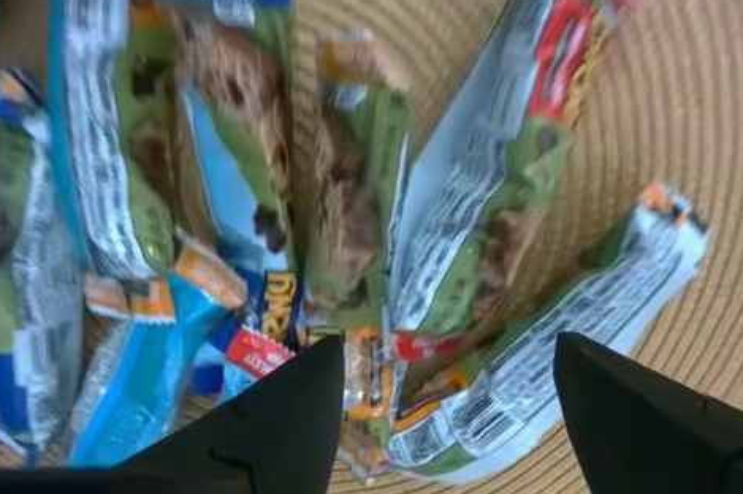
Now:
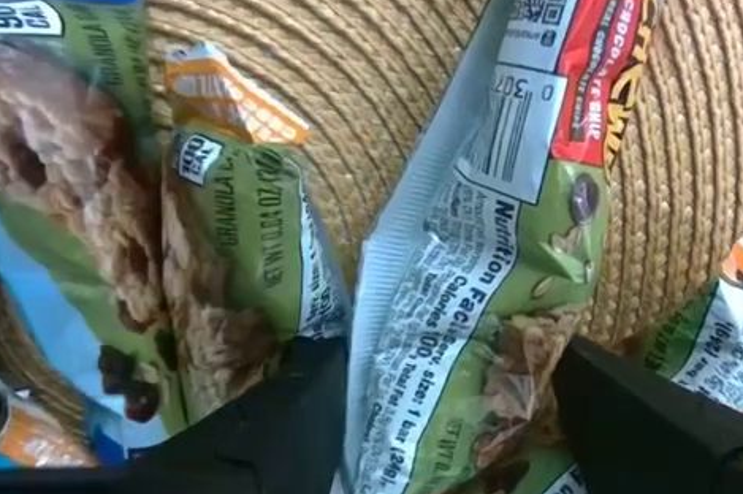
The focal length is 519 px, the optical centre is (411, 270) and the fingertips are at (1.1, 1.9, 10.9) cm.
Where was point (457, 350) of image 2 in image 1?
[465, 234]
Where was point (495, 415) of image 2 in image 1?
[485, 283]
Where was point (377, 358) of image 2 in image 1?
[414, 240]
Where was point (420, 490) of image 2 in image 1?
[434, 323]
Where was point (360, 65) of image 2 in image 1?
[418, 55]
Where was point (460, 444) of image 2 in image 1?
[462, 297]
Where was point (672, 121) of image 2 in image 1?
[622, 104]
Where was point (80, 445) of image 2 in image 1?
[226, 274]
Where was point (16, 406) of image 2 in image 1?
[190, 245]
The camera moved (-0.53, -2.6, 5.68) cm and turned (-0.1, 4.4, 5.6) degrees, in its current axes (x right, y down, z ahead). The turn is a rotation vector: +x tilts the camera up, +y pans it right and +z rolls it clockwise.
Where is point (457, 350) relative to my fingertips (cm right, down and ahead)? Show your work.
In image 1: (465, 234)
Lens distortion: small
Without the rotation = (465, 234) rotated by (0.1, -4.4, -5.6) degrees = (421, 230)
Parallax in y = 230 - 350 = -120 px
Pixels from centre = 230 - 270 = -40 px
Depth = (focal length * move down - pixels from centre * move ahead) / parallax = (519 * (-2.6) - (-40) * 5.68) / (-120) = (-1349.4 - (-227.2)) / (-120) = -1122.2 / (-120) = 9.4 cm
Right of the camera = (x - centre x) * depth / focal length = (457 - 411) * 9.4 / 519 = 0.8 cm
Down from the camera = (y - centre y) * depth / focal length = (350 - 270) * 9.4 / 519 = 1.4 cm
Offset = (right, down, depth) - fingertips = (0.8, 1.4, 9.4) - (1.1, 1.9, 10.9) = (-0.3, -0.5, -1.5) cm
If I closed now, would that point be between the fingertips? yes
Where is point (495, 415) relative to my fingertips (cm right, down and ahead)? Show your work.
In image 1: (485, 283)
Lens distortion: small
Without the rotation = (485, 283) rotated by (0.1, -4.4, -5.6) degrees = (446, 277)
Parallax in y = 277 - 415 = -138 px
Pixels from centre = 277 - 270 = 7 px
Depth = (focal length * move down - pixels from centre * move ahead) / parallax = (519 * (-2.6) - 7 * 5.68) / (-138) = (-1349.4 - 39.76) / (-138) = -1389.16 / (-138) = 10.1 cm
Right of the camera = (x - centre x) * depth / focal length = (495 - 411) * 10.1 / 519 = 1.6 cm
Down from the camera = (y - centre y) * depth / focal length = (415 - 270) * 10.1 / 519 = 2.8 cm
Offset = (right, down, depth) - fingertips = (1.6, 2.8, 10.1) - (1.1, 1.9, 10.9) = (0.5, 0.9, -0.8) cm
If I closed now, would that point be between the fingertips? yes
